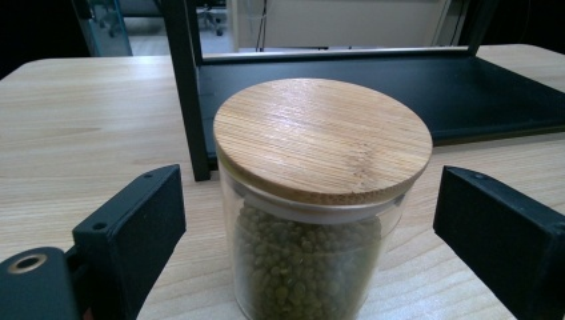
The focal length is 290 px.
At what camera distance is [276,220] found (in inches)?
3.07

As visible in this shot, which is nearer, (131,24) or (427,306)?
(427,306)

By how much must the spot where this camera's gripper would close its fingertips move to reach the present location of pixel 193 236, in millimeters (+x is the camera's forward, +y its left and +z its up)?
(44, 58, -34)

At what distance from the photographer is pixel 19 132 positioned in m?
0.231

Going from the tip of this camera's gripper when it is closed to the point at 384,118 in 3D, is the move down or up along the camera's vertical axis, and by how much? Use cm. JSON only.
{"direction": "up", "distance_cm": 2.1}

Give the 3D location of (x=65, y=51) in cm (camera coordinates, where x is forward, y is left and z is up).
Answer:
(103.5, 78.2, 39.3)

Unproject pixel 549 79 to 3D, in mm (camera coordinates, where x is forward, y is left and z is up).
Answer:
(380, -353, 107)

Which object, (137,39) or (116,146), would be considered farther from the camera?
(137,39)

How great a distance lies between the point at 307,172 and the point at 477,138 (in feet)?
0.764

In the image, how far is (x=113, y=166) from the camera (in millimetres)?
203

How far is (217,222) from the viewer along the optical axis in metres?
0.167

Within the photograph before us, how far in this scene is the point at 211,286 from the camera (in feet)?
0.446

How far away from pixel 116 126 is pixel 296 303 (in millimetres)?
221

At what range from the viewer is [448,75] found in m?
0.348

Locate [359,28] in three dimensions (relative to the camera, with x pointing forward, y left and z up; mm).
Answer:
(1598, -424, 730)

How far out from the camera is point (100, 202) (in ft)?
0.574

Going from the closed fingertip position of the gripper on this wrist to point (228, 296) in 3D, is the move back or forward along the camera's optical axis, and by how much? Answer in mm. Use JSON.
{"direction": "forward", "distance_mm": 18}

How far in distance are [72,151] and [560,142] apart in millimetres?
402

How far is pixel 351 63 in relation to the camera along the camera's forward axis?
36.4 cm

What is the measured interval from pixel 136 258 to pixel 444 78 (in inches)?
14.69

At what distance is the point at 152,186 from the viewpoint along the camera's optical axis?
0.077 metres

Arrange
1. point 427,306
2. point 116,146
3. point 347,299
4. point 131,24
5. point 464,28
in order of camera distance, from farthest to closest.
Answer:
point 131,24 > point 464,28 > point 116,146 > point 427,306 > point 347,299

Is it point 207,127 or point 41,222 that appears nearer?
point 41,222

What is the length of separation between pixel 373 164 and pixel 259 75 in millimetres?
265

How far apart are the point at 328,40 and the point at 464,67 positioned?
1.328m

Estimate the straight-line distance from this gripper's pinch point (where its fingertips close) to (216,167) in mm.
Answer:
103

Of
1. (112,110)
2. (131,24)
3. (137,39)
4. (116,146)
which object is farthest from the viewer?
(131,24)
